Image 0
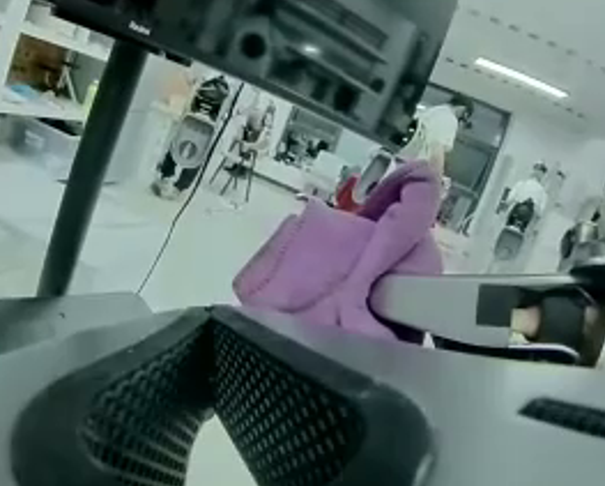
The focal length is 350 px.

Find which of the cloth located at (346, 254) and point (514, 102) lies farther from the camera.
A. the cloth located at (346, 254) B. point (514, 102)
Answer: B
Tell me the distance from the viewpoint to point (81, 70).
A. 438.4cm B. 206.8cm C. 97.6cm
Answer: B
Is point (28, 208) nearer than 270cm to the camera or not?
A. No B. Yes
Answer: B
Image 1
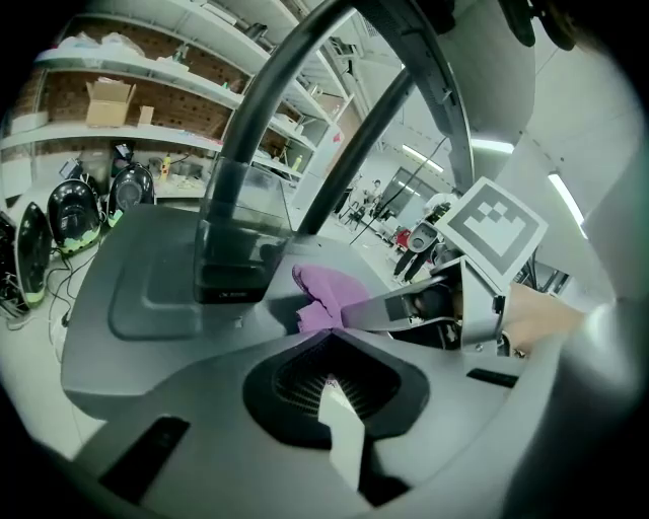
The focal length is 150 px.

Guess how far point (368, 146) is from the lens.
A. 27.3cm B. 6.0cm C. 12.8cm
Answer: A
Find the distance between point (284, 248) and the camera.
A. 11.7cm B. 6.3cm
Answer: A
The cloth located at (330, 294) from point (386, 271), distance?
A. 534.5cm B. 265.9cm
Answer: B
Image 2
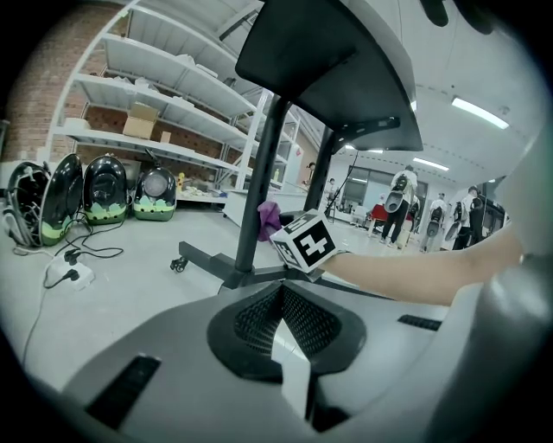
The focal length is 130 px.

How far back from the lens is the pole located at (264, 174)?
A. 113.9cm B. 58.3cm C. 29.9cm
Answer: C
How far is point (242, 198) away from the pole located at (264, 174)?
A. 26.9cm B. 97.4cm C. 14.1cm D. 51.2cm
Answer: B
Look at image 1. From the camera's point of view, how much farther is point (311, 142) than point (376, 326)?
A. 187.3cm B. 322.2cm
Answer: A
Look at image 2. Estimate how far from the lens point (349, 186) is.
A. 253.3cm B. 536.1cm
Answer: B
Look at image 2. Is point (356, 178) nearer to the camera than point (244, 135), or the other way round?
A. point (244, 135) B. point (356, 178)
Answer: A
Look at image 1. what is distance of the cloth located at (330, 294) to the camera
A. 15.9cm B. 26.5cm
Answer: A
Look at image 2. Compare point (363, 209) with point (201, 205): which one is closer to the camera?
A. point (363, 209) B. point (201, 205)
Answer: B
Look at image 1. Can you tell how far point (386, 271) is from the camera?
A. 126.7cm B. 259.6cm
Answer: B
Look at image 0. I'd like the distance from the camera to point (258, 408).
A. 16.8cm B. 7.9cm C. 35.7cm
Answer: B
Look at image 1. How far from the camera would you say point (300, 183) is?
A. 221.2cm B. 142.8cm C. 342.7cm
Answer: A
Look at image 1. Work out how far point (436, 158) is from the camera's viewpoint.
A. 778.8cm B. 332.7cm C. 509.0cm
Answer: B
